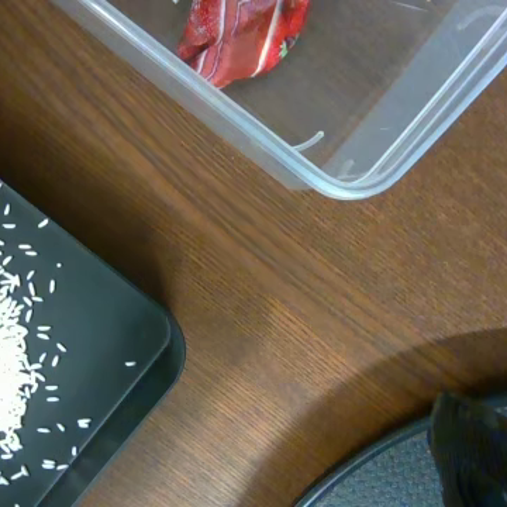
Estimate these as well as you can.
how much do we shift the wrist sideways to center the fingers on the red wrapper
Answer in a sentence. The horizontal offset in the image from the tool tip to the red wrapper is 0.014 m to the right.
Tell me the along-axis distance from the gripper's tips to the red wrapper. Answer in a sentence. Along the gripper's pointing direction, the red wrapper lies ahead of the fingertips by 0.169 m.
In the wrist cam, what up/down offset separates the end effector's pointing axis from the red wrapper? Answer in a sentence. The TCP, moving up or down in the tool frame to center on the red wrapper, needs to go 0.070 m up.
